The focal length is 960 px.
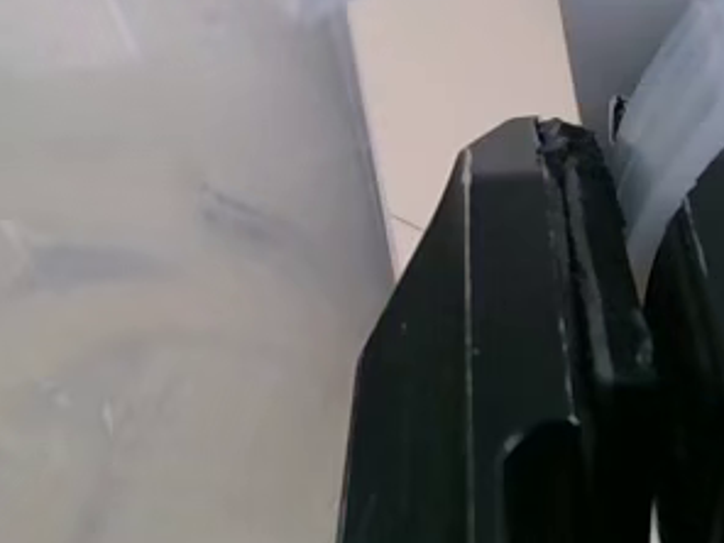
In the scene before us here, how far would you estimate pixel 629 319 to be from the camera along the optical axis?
62 millimetres

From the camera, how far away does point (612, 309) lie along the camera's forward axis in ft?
0.205

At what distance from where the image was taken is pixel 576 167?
0.072m

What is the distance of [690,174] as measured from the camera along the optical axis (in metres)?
0.066

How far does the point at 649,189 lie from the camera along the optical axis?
2.63 inches

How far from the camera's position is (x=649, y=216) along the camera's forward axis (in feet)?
0.217

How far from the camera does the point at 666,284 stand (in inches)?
2.50

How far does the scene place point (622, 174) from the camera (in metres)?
0.070

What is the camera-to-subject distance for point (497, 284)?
6.3 cm
